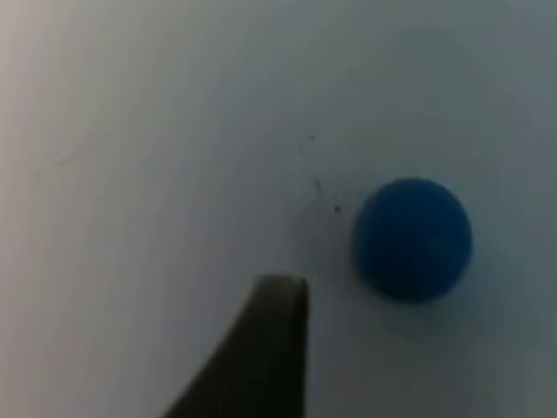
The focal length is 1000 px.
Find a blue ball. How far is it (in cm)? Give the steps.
Pixel: (410, 241)
Edges: (412, 179), (412, 302)
Size in the image = 302 − 179 = 123 px
True size ≈ 4.5 cm
Depth = focal length × true size / size in the image = 1000 × 4.5 / 123 = 36.6 cm
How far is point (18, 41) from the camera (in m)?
0.417
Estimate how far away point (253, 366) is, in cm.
9.3
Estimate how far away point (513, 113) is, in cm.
38.0
